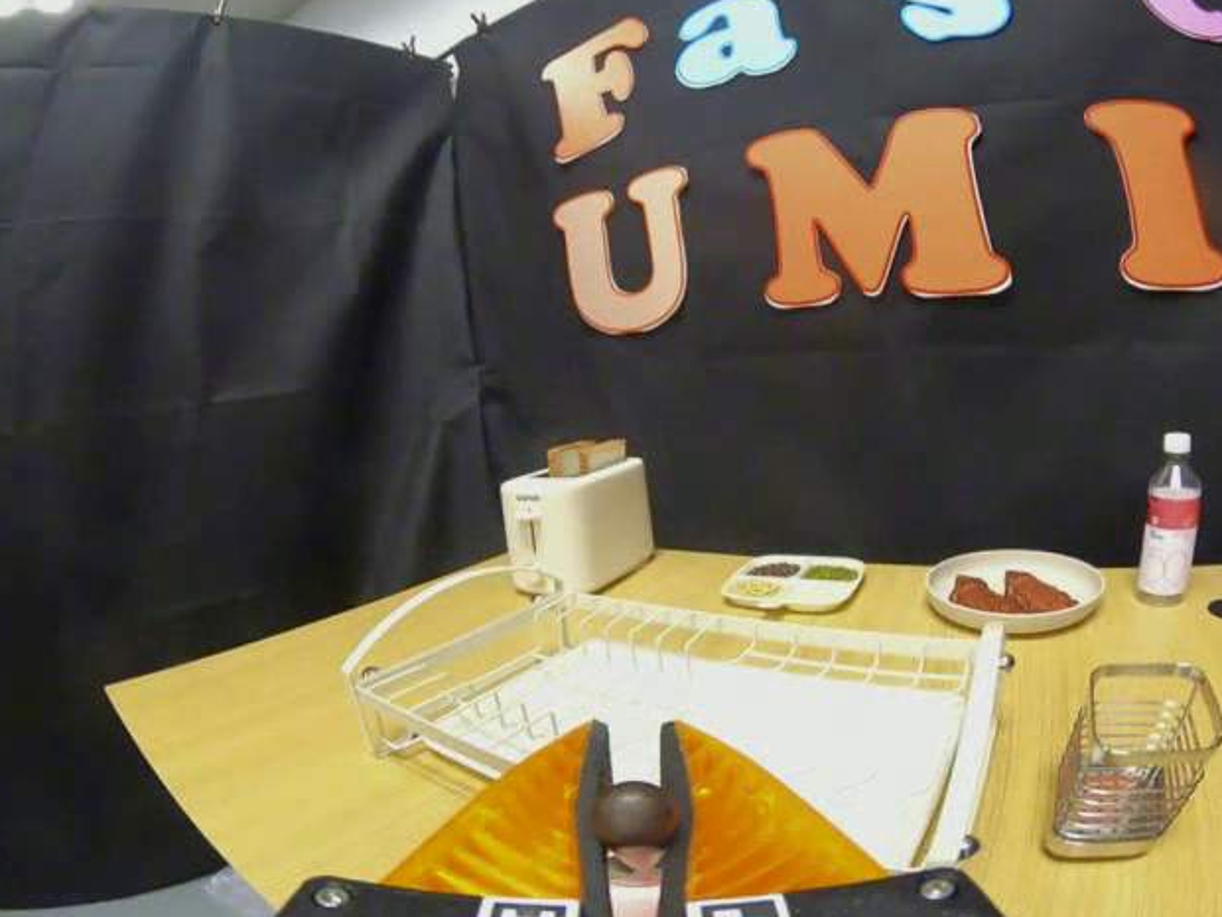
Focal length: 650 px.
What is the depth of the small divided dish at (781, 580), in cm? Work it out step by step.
Physical size ~ 14.7 cm
Edge pixels: (728, 579), (858, 587)
Apparent size = sqrt((858 - 728)**2 + (587 - 579)**2) = 130 px
Depth = focal length * physical size / apparent size = 650 * 14.7 / 130 = 73.5 cm
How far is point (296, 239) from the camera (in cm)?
96.3
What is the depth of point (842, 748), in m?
0.356
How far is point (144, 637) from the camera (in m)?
0.771
